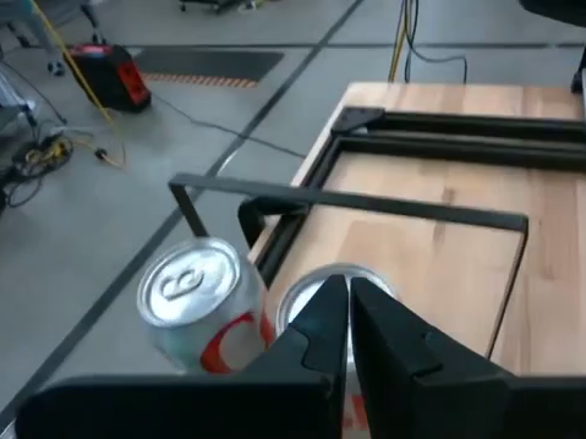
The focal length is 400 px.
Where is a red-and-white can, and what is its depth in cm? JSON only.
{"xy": [201, 292], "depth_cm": 19.3}
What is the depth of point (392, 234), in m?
0.42
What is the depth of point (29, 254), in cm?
179.8
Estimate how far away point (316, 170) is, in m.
0.49
